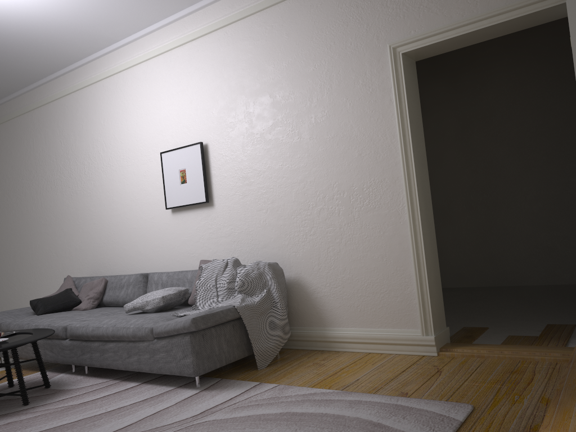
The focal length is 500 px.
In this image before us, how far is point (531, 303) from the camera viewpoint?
5.13m

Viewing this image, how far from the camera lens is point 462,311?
511cm

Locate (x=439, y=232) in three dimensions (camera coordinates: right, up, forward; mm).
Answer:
(1833, -216, 6939)

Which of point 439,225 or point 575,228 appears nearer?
point 575,228

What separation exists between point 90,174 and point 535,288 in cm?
543

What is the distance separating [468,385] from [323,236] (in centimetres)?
163

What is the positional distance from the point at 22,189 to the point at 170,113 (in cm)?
301

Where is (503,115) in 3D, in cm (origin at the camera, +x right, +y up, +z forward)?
(252, 131, 642)

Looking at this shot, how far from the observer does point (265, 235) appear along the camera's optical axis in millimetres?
4356

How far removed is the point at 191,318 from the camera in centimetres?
328

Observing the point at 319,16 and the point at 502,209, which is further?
the point at 502,209

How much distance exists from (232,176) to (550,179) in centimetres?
401

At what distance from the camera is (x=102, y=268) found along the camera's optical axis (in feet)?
18.7

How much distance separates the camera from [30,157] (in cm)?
647

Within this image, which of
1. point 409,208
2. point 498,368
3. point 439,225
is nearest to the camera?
point 498,368

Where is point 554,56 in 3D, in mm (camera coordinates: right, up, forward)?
(3005, 1947, 6065)

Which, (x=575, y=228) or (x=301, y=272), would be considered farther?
(x=575, y=228)

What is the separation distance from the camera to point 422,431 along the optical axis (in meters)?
2.28

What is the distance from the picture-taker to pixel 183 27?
15.9ft

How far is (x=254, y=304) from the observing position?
3746 mm

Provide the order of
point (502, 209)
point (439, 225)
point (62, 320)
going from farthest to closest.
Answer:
point (439, 225) → point (502, 209) → point (62, 320)

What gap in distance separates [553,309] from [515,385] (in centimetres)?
230

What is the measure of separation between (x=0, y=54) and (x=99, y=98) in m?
1.05
